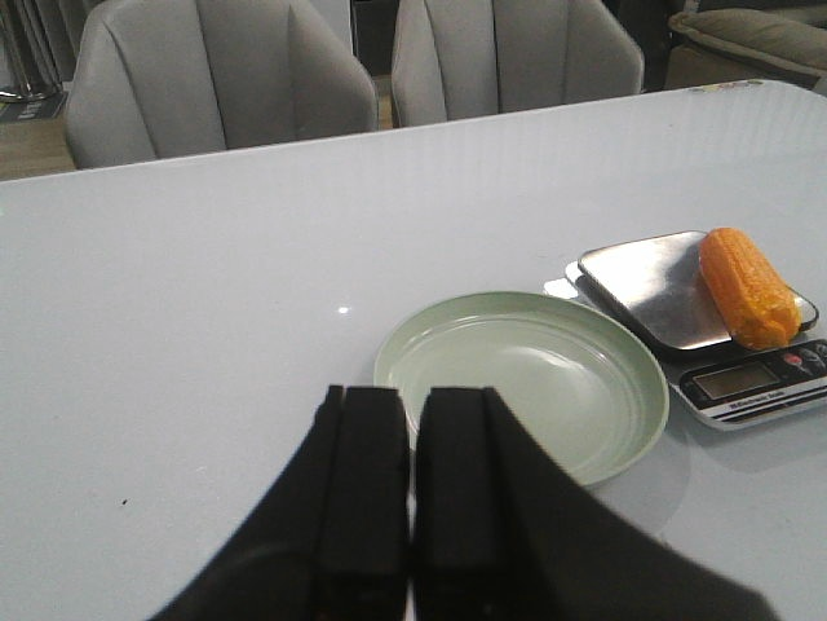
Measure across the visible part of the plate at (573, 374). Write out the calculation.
Real size ≈ 19.7 cm
Edge pixels: (381, 348), (667, 413)
Size in the image = √((667 − 381)² + (413 − 348)²) = 293 px
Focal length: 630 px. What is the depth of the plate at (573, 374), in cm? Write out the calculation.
Depth = focal length × real size / size in the image = 630 × 19.7 / 293 = 42.4 cm
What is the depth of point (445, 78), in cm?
122.1
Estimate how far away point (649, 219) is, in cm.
68.0
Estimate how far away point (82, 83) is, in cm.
98.7
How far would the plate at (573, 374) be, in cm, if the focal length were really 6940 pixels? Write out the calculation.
Depth = focal length × real size / size in the image = 6940 × 19.7 / 293 = 466.6 cm
